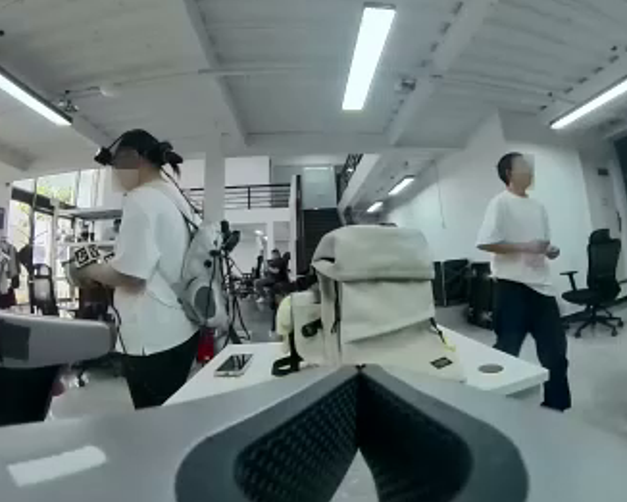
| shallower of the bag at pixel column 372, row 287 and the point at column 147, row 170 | The bag at pixel column 372, row 287 |
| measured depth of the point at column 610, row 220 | 112.5 in |
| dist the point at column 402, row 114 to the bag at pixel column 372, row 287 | 122.8 in |
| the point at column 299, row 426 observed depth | 2.9 in |
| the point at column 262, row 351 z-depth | 35.8 in |
